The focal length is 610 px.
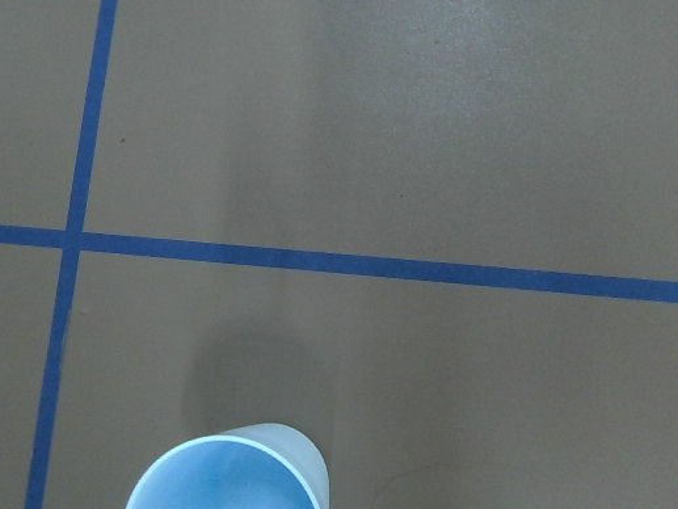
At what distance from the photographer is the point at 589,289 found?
0.295 meters

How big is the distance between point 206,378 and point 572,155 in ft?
0.711

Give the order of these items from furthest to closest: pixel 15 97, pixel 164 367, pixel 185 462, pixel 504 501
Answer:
pixel 15 97, pixel 164 367, pixel 504 501, pixel 185 462

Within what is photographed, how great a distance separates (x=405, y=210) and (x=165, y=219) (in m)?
0.127

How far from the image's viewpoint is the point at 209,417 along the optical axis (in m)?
0.310

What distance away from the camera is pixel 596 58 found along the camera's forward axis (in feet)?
0.998

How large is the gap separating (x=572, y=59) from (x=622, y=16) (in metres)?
0.034

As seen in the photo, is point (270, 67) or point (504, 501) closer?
point (504, 501)

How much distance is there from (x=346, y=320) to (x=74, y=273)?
5.89 inches

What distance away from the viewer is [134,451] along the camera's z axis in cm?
31.3

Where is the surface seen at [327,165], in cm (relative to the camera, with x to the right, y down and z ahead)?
(-0.6, -4.6, 31.5)

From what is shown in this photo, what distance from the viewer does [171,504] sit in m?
0.258

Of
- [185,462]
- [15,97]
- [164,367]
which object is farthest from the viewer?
[15,97]

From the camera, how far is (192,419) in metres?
0.311

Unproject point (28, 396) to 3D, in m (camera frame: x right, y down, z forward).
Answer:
(-0.165, 0.076, 0.322)

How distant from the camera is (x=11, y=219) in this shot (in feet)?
1.089

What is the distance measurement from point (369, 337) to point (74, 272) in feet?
0.533

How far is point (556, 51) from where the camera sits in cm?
30.7

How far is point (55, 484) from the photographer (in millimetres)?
316

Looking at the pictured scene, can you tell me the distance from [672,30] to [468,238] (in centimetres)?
14.6

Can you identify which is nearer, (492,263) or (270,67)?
(492,263)

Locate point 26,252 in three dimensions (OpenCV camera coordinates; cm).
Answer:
(-17.0, -0.1, 32.9)
